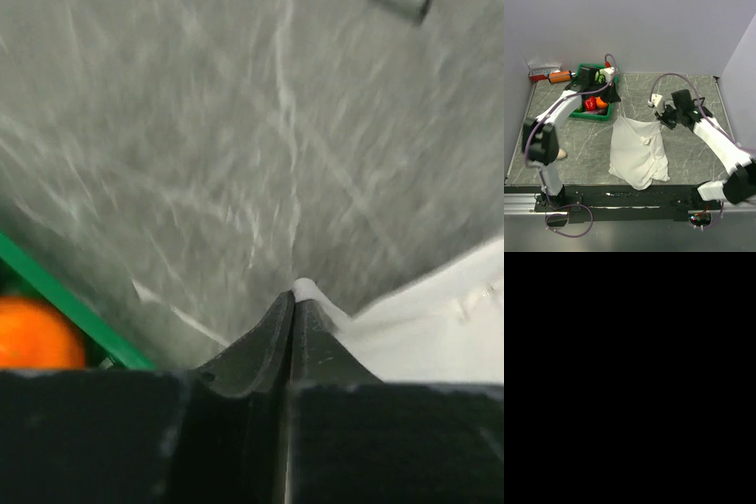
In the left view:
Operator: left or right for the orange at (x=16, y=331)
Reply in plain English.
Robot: It's left for the orange at (x=16, y=331).
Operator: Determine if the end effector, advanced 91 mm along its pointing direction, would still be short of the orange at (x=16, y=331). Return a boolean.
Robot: False
